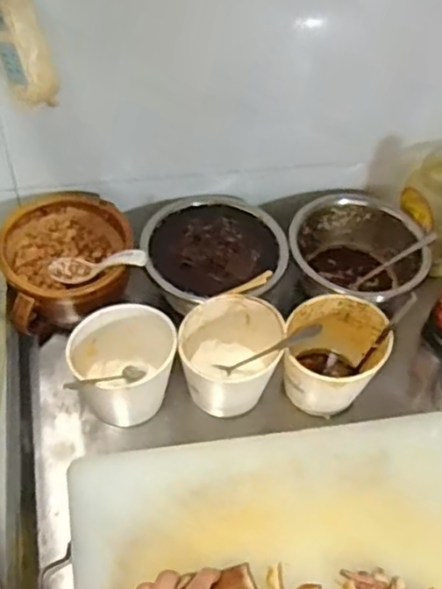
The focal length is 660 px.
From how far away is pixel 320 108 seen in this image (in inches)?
35.14

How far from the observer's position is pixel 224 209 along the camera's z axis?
33.24 inches

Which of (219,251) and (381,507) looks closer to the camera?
(381,507)

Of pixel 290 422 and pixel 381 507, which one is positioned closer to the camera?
pixel 381 507

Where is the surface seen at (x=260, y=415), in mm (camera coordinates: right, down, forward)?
(48, 146, 776)

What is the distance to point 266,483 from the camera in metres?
0.67

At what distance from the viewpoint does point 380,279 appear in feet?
2.87

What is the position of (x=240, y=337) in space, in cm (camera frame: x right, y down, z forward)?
(2.4, 5.4, 78.7)

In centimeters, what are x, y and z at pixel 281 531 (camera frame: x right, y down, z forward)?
(6.1, 23.8, 63.5)

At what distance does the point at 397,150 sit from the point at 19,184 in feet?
1.53

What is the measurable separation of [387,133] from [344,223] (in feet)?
0.39

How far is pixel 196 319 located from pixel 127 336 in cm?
8.6

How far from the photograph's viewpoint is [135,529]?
0.62 meters

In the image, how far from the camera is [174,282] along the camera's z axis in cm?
79.2

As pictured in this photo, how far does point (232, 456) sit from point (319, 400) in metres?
0.13

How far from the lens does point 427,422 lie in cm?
72.5

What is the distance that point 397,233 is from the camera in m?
0.85

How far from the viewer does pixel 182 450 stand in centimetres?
69.5

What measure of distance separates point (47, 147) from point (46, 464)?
14.67 inches

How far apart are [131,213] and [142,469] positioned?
330 millimetres
